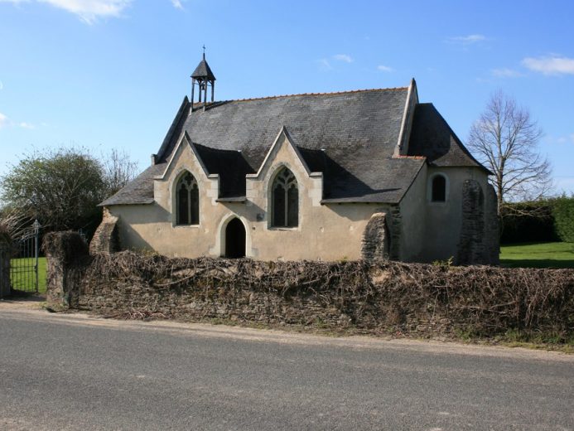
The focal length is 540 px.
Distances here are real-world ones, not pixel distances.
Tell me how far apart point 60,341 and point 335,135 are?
53.5ft

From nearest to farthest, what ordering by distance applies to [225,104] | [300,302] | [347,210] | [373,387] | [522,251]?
[373,387] → [300,302] → [347,210] → [225,104] → [522,251]

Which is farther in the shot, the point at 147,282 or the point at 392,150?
the point at 392,150

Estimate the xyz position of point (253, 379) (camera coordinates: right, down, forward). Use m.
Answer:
(-0.48, 2.33, 7.69)

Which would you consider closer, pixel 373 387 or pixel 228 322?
pixel 373 387

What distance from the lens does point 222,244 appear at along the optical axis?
22566mm

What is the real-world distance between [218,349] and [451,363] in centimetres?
407

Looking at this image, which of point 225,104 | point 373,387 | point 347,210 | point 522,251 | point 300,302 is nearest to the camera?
point 373,387

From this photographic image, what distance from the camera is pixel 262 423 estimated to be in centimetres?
585

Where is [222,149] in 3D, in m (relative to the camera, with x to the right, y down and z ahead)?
(-3.04, -3.10, 25.37)

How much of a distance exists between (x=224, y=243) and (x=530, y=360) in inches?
599

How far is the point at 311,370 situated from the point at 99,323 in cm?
657

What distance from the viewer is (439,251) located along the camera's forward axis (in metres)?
22.8

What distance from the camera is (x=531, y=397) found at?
6.90 meters

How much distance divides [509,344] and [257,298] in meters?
5.46

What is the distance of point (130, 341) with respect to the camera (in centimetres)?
1042

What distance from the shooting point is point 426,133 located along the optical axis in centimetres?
2397

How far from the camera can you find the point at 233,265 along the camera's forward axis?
1268 cm

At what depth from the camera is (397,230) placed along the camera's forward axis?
19.3 metres

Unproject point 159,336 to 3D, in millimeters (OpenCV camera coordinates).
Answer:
(-2623, 2478, 11105)

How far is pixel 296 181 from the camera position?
70.3 feet

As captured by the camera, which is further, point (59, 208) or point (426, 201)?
point (59, 208)

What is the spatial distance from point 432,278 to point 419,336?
1228 millimetres
